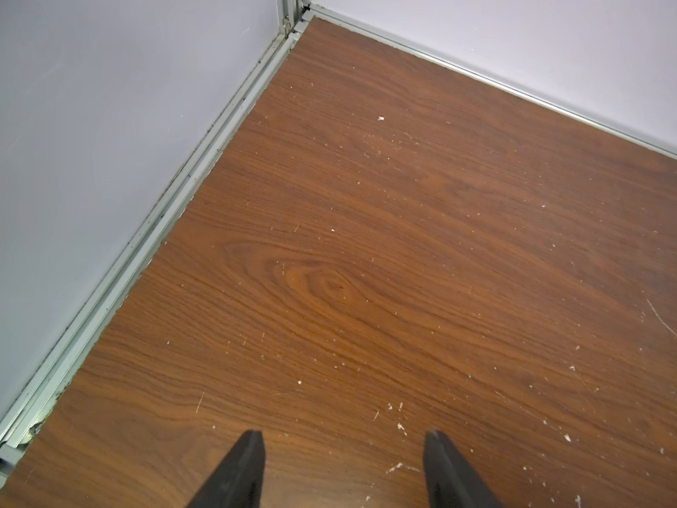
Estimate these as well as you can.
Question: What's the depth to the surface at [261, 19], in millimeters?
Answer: Its depth is about 413 mm.

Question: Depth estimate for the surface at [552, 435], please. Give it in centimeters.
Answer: 26.3 cm from the camera.

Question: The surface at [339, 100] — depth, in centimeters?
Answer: 39.8 cm from the camera.

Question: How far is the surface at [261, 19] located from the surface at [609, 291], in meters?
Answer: approx 0.555 m

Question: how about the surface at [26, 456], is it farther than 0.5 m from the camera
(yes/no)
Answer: No

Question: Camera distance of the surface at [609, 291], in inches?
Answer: About 12.8 in.

